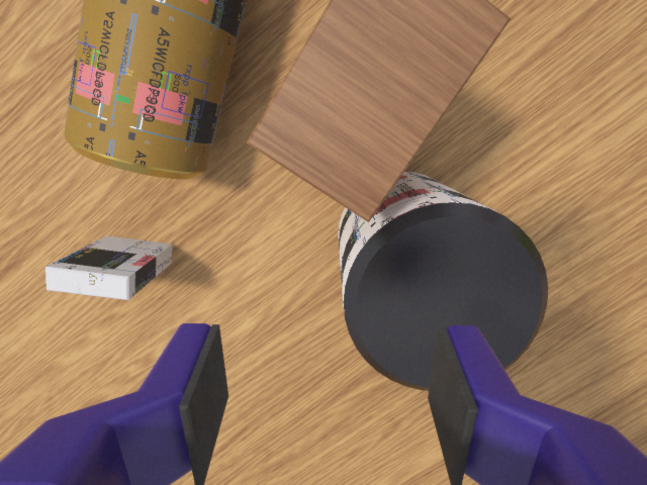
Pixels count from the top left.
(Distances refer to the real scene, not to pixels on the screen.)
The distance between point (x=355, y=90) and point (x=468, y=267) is 0.071 meters.
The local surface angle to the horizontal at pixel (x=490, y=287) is 0 deg.
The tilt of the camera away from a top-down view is 15 deg.
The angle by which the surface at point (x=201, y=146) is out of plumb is 16 deg.
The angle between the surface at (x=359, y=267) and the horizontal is 45 deg.
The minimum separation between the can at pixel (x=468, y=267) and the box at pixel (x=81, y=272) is 0.101 meters.
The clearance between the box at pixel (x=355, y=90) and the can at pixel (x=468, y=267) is 0.008 meters.
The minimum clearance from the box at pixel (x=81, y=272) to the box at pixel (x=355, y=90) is 0.096 meters.
